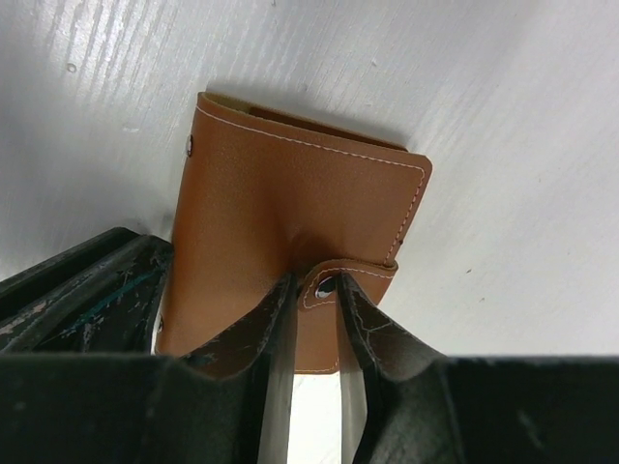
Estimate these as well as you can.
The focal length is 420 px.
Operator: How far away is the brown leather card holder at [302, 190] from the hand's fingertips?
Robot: 3.4 centimeters
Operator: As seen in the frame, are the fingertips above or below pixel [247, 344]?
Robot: above
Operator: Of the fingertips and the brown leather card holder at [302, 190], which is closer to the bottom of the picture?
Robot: the fingertips
